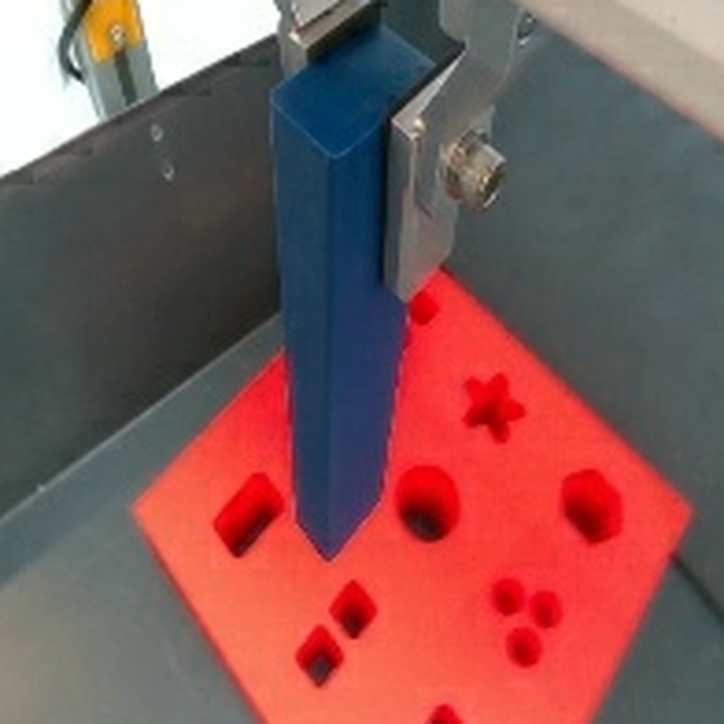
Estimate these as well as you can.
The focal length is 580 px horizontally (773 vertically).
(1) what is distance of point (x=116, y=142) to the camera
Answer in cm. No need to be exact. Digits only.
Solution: 32
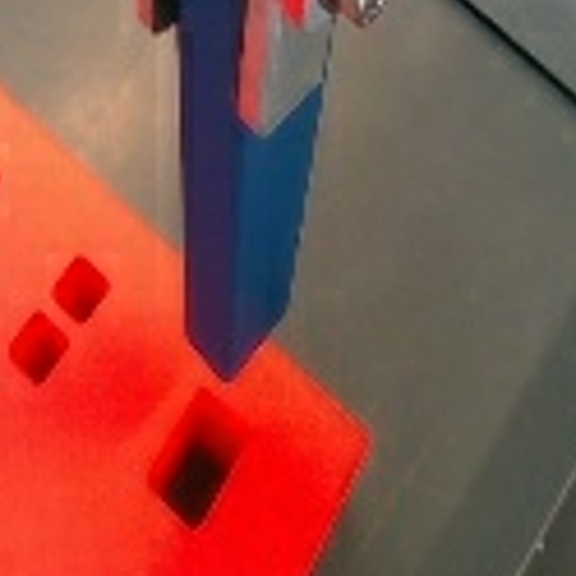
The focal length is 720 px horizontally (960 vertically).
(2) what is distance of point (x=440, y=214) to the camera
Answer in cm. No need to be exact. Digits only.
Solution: 39
